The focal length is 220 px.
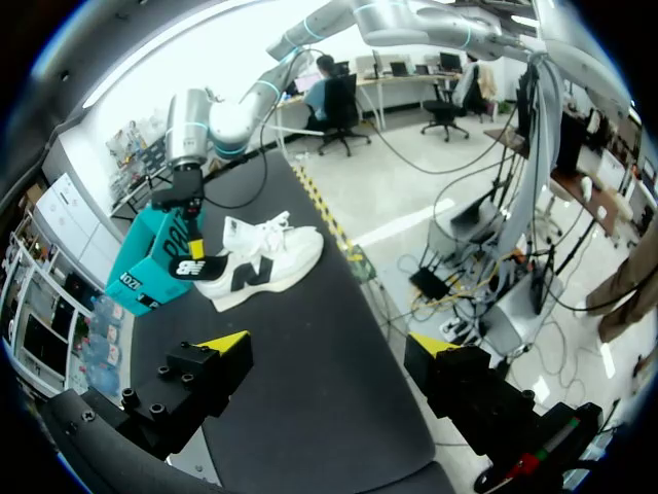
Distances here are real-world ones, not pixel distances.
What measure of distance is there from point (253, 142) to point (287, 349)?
10.834 feet

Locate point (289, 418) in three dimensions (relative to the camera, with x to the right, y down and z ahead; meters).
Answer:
(-0.065, 0.266, 0.271)

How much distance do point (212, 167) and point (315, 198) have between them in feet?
5.193

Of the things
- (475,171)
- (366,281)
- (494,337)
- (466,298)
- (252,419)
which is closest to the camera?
(252,419)

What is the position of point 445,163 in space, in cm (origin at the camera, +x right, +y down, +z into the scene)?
(122.5, -94.4, 192.0)

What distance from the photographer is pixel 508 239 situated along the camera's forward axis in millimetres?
681

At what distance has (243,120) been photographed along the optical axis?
0.374 metres

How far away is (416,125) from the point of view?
2.679m

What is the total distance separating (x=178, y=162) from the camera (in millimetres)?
324

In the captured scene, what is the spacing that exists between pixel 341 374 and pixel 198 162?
1.559ft

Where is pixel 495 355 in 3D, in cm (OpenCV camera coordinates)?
(76.2, 47.4, 70.0)

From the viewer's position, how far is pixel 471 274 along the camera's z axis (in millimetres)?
970

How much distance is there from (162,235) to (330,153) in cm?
237.2

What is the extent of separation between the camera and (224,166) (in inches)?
104.68

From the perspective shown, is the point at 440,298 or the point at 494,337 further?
the point at 440,298

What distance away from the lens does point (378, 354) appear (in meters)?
0.314

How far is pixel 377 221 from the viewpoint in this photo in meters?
1.574

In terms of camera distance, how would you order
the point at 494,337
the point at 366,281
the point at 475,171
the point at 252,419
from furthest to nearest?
the point at 475,171, the point at 366,281, the point at 494,337, the point at 252,419

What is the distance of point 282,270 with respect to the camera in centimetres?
41.4

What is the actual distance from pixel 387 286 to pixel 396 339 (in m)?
0.290

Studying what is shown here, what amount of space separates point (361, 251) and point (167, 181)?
122.05 inches

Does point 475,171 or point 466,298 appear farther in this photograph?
point 475,171
